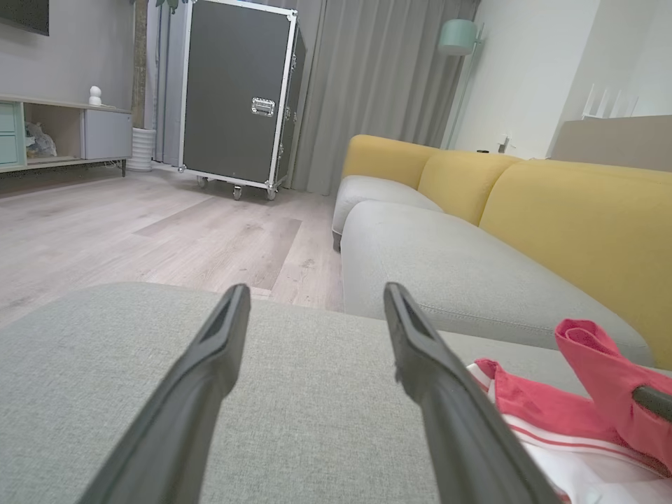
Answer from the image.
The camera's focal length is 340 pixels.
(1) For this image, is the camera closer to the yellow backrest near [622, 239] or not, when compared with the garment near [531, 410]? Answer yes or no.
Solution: no
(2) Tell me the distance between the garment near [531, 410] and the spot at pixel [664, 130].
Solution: Somewhere around 1413 mm.
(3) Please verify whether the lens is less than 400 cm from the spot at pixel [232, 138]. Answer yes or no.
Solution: yes
